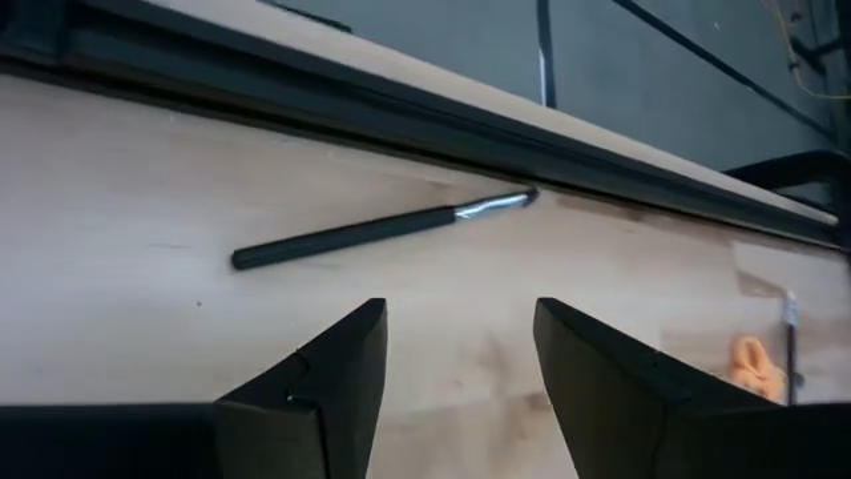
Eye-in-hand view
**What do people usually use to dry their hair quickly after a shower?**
A hair dryer

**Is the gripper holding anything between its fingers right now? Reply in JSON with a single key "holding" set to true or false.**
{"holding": false}

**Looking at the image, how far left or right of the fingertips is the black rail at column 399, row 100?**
2.1 cm to the left

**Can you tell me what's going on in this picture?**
A dark two-finger gripper hovers over a pale wooden surface where a slim black-handled brush lies beside a dark rail, with an orange item and another thin tool off to the right.

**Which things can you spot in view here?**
A black-handled brush, a second thin dark-handled tool, a soft-looking orange item, a dark rail, a pale wooden surface and two gripper fingers.

